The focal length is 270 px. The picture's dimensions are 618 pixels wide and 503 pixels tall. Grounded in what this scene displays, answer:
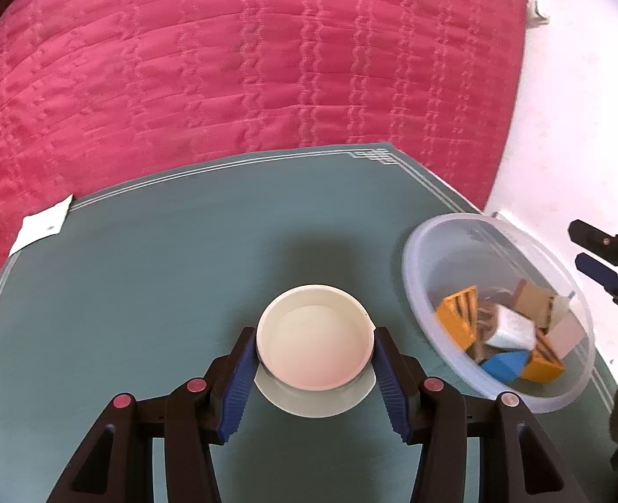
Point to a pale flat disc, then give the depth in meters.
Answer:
[312, 405], 0.107 meters

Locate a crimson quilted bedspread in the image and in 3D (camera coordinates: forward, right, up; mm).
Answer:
(229, 65), at (348, -132, 303)

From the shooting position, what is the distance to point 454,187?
68.1 cm

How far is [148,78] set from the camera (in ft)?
1.01

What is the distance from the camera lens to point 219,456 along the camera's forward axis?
12.3 centimetres

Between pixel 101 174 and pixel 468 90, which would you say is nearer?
pixel 101 174

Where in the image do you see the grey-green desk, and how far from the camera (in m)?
[142,283], 0.225 m

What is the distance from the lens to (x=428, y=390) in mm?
72

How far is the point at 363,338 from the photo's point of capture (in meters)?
0.11

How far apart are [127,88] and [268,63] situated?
0.789ft

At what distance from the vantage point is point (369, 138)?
516 millimetres

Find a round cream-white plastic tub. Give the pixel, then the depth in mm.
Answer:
(315,344), 113 mm

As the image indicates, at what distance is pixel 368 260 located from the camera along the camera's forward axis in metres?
0.26

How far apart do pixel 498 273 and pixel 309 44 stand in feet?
1.47

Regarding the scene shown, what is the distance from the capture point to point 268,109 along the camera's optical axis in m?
0.42

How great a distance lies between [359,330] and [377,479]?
0.10m

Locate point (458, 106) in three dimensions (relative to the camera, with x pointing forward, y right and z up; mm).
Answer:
(519, 365, 364)

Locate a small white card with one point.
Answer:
(44,224)

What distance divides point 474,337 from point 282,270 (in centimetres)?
17.1

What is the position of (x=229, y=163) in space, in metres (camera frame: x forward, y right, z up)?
(0.416, -0.132, 0.146)

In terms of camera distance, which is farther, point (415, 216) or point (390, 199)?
point (390, 199)

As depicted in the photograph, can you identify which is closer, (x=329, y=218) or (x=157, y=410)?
(x=157, y=410)
